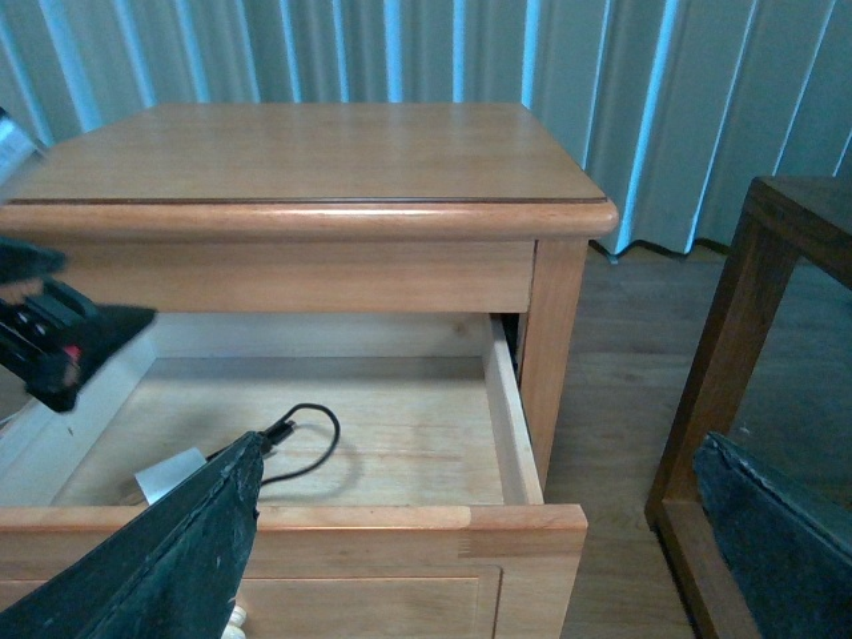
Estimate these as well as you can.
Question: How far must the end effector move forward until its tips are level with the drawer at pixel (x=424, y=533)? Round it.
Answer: 9 cm

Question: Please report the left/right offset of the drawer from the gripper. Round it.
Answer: 1 cm to the left

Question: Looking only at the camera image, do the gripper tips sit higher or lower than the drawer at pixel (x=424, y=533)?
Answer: higher

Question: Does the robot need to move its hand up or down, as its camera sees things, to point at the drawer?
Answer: down

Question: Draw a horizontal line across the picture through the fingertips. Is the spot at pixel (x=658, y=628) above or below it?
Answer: below

